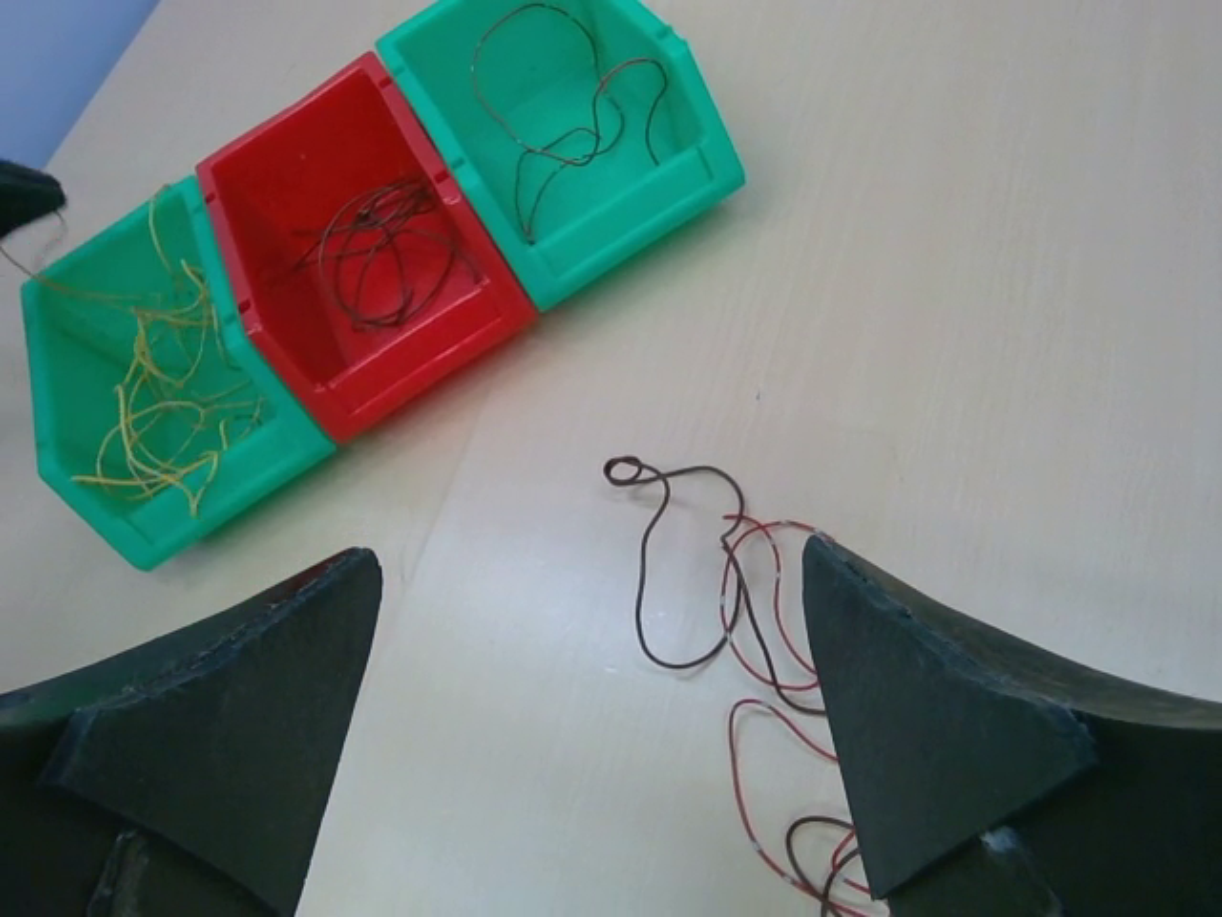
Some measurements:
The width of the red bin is 4.6 inches.
